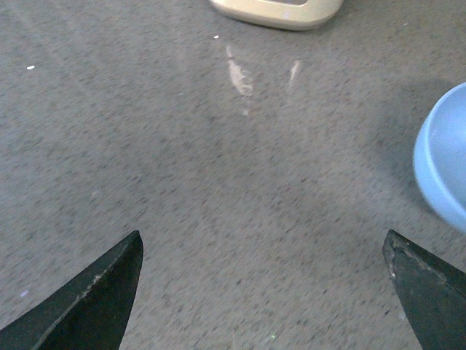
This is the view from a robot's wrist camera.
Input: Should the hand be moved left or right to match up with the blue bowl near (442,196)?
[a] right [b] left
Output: a
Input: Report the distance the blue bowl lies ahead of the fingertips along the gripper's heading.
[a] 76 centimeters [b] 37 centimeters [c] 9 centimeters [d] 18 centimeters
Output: c
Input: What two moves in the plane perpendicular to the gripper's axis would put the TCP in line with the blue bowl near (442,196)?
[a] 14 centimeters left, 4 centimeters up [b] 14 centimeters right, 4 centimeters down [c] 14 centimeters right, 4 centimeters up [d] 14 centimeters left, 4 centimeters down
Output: b
